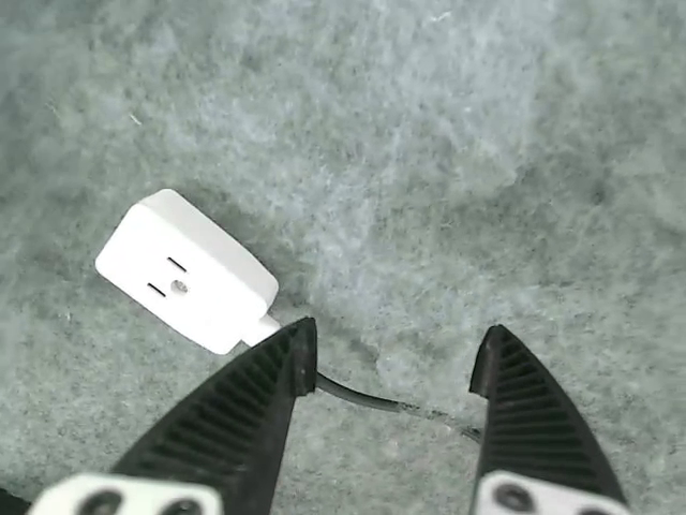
What depth would a depth sensor at the camera report for pixel (x=353, y=294)?
a) 17.0 cm b) 29.0 cm c) 10.0 cm
a
Kindly provide the distance between pixel (x=507, y=191) and pixel (x=286, y=275).
a) 4.0 cm b) 15.2 cm c) 7.8 cm
c
Find the real distance, not the image one, between pixel (x=353, y=294) and pixel (x=387, y=174).
a) 4.5 cm b) 2.3 cm
a
Depth reading at pixel (x=286, y=275)?
a) 4.6 cm b) 16.7 cm c) 31.9 cm d) 8.8 cm
b
How far back from the lens is pixel (x=146, y=372)?
a) 36.0 cm b) 18.6 cm
b
